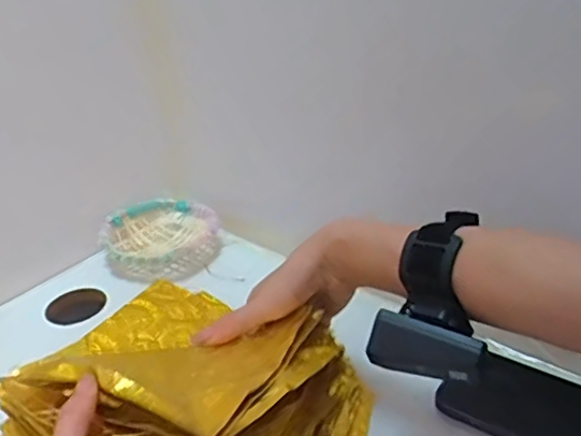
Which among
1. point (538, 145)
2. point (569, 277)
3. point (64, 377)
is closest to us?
point (569, 277)

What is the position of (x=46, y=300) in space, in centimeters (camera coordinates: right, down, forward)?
(-24.7, 8.4, 63.8)

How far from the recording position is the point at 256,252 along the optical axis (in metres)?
0.68

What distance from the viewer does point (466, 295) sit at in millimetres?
364

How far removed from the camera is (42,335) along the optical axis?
1.957 feet

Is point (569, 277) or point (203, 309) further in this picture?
point (203, 309)

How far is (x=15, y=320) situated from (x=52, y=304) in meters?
0.04

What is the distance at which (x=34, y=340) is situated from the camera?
590 millimetres

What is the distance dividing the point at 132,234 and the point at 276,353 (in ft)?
1.23

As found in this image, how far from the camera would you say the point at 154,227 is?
2.396 feet

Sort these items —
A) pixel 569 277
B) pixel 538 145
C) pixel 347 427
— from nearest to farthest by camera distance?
pixel 569 277
pixel 538 145
pixel 347 427

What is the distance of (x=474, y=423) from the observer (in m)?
0.45

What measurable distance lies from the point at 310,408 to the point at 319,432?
1.6 cm

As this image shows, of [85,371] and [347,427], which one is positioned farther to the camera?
[347,427]

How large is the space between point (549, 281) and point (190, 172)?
0.48m

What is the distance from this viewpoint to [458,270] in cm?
36.4

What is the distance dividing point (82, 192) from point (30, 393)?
353mm

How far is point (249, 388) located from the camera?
35.7 cm

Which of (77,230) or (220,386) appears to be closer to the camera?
(220,386)

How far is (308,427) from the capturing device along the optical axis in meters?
0.40

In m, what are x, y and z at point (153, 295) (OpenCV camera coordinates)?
(-0.102, 0.058, 0.465)

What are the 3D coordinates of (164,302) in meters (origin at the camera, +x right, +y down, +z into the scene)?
(-0.092, 0.062, 0.463)

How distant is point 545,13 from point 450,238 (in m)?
0.13
